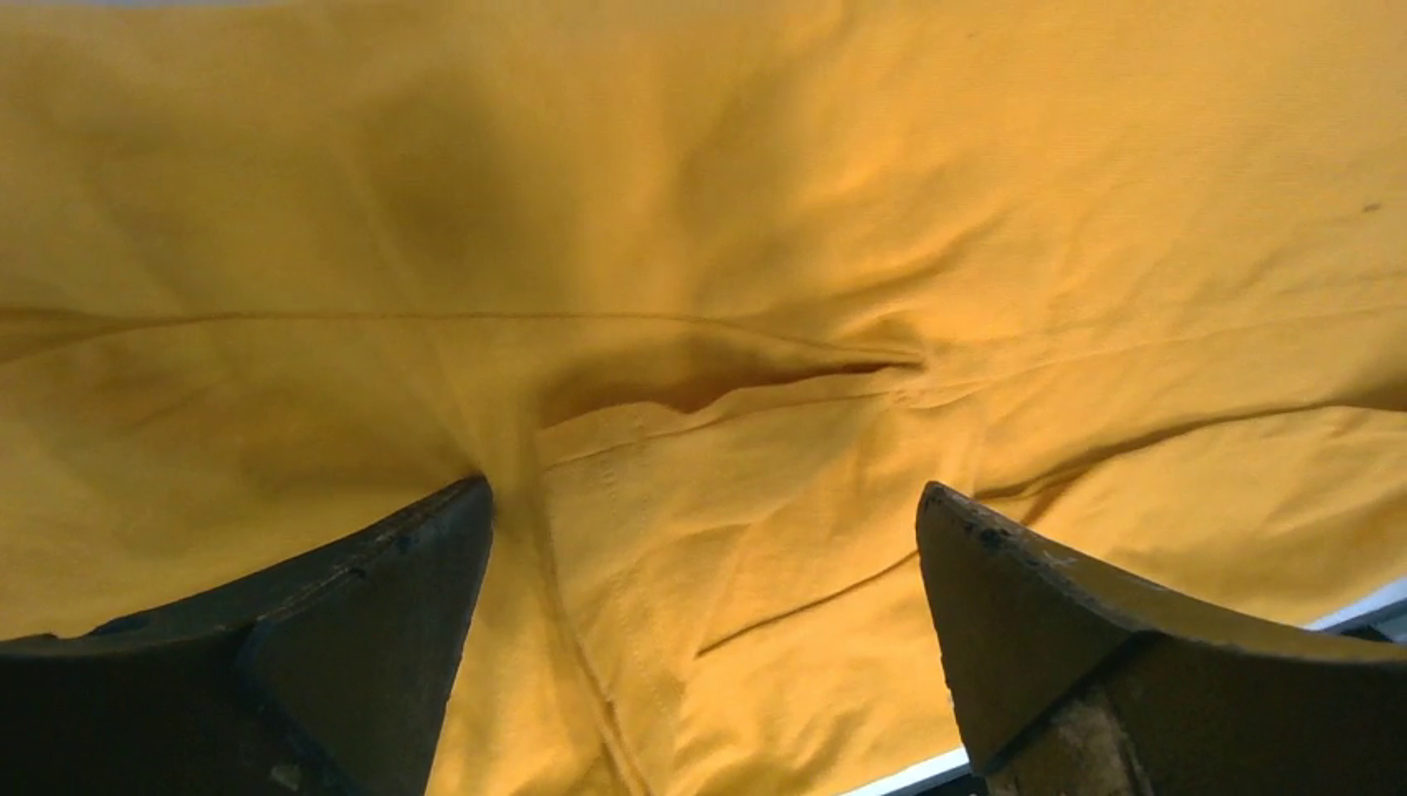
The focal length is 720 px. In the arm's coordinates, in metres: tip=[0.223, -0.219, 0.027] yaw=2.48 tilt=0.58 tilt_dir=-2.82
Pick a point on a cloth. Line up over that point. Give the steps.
Cloth: at (715, 264)
Going straight down, the gripper lands at: (678, 469)
Offset right in the image ≈ 0.009 m
Offset up in the image ≈ 0.046 m
Image right, in the arm's axes = (cos(yaw), sin(yaw)) = (cos(2.48), sin(2.48)) = (-0.789, 0.614)
Image up, in the arm's axes = (-sin(yaw), cos(yaw)) = (-0.614, -0.789)
Move = offset right × image right + offset up × image up = 0.009 × (-0.789, 0.614) + 0.046 × (-0.614, -0.789) = (-0.035, -0.031) m
Target = tip + move = (0.223, -0.219) + (-0.035, -0.031) = (0.188, -0.250) m
Length of the move = √((-0.035)² + (-0.031)²) = 0.047 m
Lined up before moving (within 0.02 m)? 0.047 ≥ 0.02, so no
